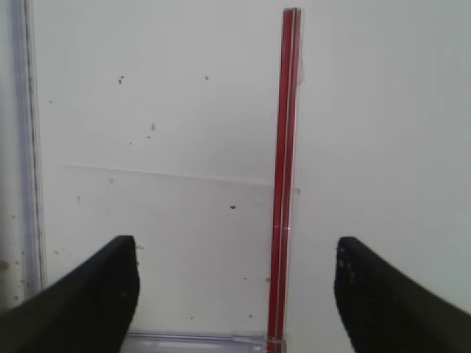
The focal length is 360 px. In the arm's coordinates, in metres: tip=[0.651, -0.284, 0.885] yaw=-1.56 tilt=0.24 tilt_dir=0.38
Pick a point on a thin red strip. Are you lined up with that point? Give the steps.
Thin red strip: at (287, 176)
Going straight down, the gripper lands at: (251, 189)
Offset right in the image: about 0.023 m
Offset up in the image: about 0.009 m
Image right, in the arm's axes = (cos(yaw), sin(yaw)) = (cos(-1.56), sin(-1.56)) = (0.011, -1.000)
Image up, in the arm's axes = (-sin(yaw), cos(yaw)) = (1.000, 0.011)
Move = offset right * image right + offset up * image up = 0.023 * (0.011, -1.000) + 0.009 * (1.000, 0.011) = (0.009, -0.023) m
New position = tip + move = (0.651, -0.284) + (0.009, -0.023) = (0.660, -0.307) m
Length of the move = sqrt(0.009^2 + (-0.023)^2) = 0.025 m
Lined up (within 0.02 m)? 0.025 >= 0.02, so no
